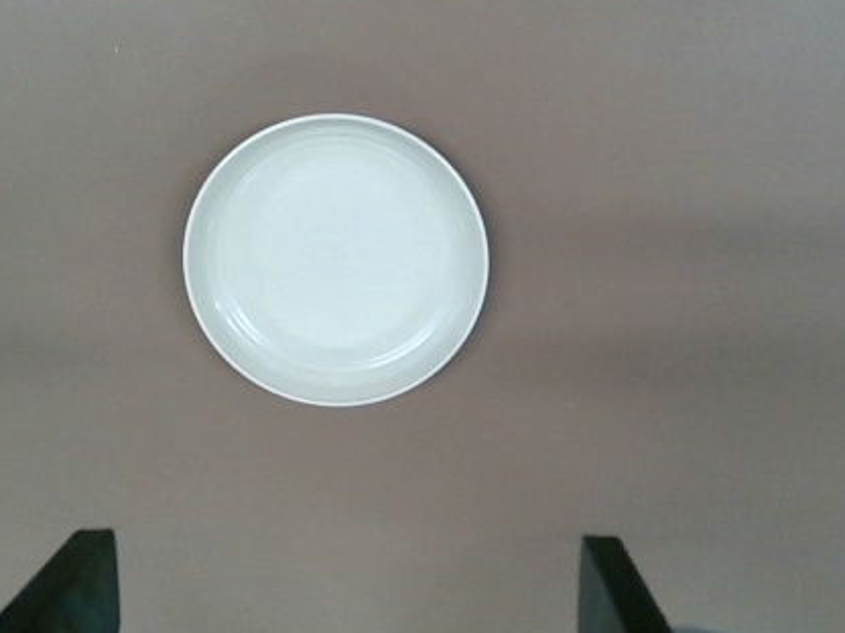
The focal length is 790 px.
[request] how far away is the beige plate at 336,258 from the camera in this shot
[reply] approx. 53.3 centimeters
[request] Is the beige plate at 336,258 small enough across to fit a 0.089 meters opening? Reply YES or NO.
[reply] NO
